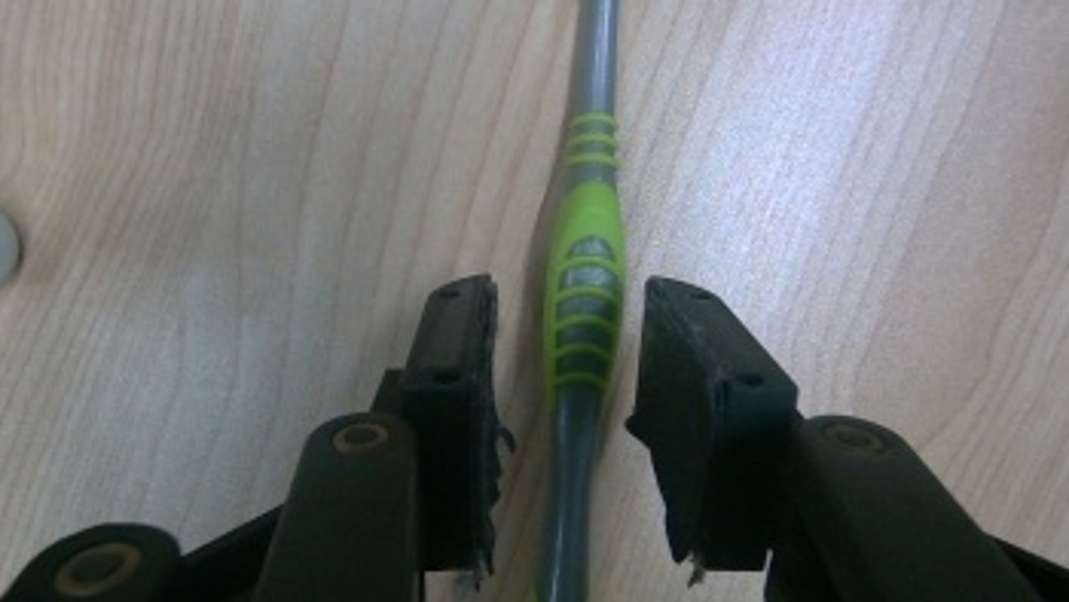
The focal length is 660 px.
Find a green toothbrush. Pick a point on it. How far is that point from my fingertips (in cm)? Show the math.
Where the fingertips would meet: pixel (567, 350), depth ≈ 11.2 cm
Green toothbrush: pixel (584, 264), depth ≈ 10.6 cm
Forward = object depth - fingertip depth = 10.6 - 11.2 = -0.6 cm
Right of the fingertips ≈ 0.2 cm
Down from the fingertips ≈ -1.4 cm
Distance = sqrt(forward^2 + right^2 + down^2) = sqrt((-0.6)^2 + 0.2^2 + (-1.4)^2) = 1.5 cm
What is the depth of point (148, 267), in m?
0.118
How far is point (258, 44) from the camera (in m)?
0.114
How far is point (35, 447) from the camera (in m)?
0.121
